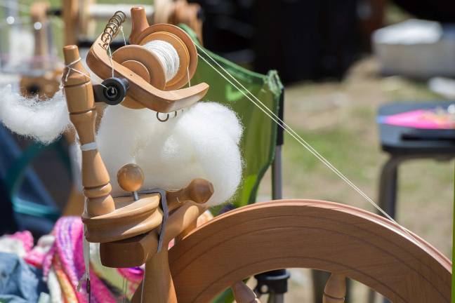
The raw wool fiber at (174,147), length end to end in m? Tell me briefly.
Around 0.22m, longest side.
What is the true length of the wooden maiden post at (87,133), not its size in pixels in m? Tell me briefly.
Around 0.24m long.
